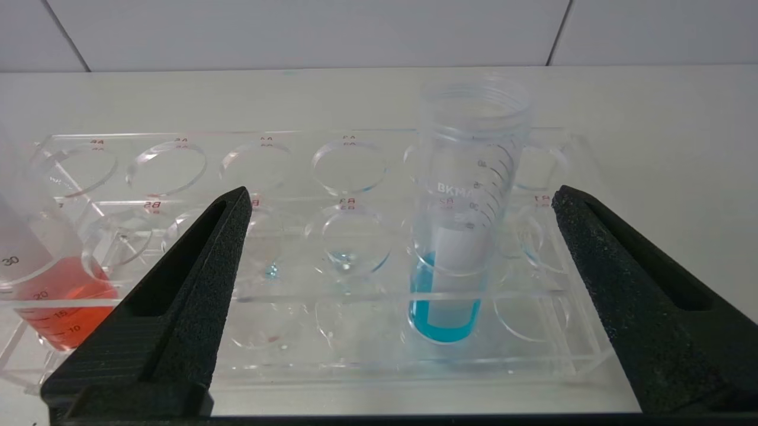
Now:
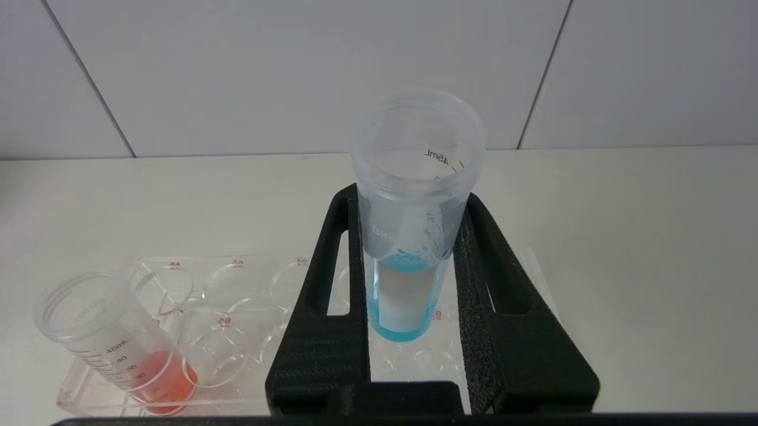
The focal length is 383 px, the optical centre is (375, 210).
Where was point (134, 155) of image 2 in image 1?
[88, 69]
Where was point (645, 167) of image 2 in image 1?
[699, 83]
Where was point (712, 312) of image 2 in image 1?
out of view
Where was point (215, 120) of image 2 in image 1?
[177, 19]
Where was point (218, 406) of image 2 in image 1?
hidden
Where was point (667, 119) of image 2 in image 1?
[733, 20]
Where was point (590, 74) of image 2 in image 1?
out of view
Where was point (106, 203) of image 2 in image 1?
[48, 118]
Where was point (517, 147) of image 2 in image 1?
[547, 63]
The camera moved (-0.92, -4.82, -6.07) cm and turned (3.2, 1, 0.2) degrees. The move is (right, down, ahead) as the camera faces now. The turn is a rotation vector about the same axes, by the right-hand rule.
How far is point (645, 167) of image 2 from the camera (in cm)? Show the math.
Match in image 1: (699, 83)
Lens distortion: small
Corrected for the turn = (699, 83) rotated by (-3.2, -1, -0.2) degrees = (682, 107)
Parallax in y = 107 - 167 = -60 px
Pixels from centre = 107 - 210 = -103 px
Depth = (focal length · move down - pixels from centre · move ahead) / parallax = (383 · (-4.82) - (-103) · (-6.07)) / (-60) = (-1846.06 - 625.21) / (-60) = -2471.27 / (-60) = 41.2 cm
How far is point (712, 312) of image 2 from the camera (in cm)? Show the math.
Match in image 1: out of view, so can't triangulate
Estimated depth ≈ 29.7 cm
